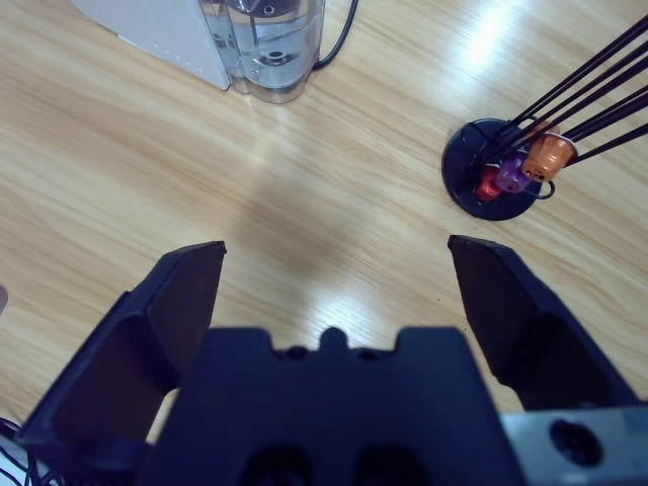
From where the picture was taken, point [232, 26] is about 8.8 in away.
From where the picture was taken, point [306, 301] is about 11.8 in away.
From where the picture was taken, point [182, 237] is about 11.5 in away.
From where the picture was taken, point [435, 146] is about 12.8 in away.
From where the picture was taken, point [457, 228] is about 12.6 in away.
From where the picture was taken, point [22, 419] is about 10.4 in away.
